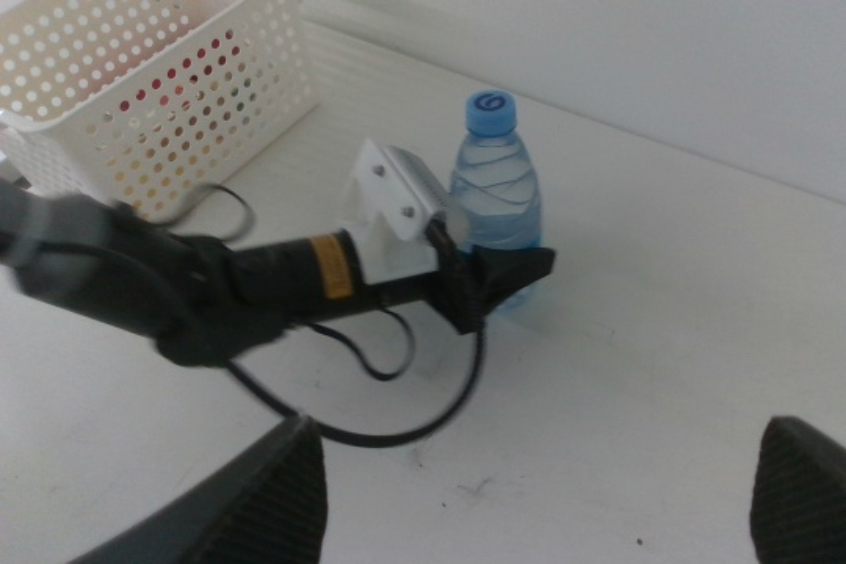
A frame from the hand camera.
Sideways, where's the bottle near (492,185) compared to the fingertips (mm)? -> left 14mm
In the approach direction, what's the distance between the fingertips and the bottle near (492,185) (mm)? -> 336mm
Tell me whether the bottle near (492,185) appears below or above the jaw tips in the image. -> above
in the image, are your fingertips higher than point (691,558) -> yes
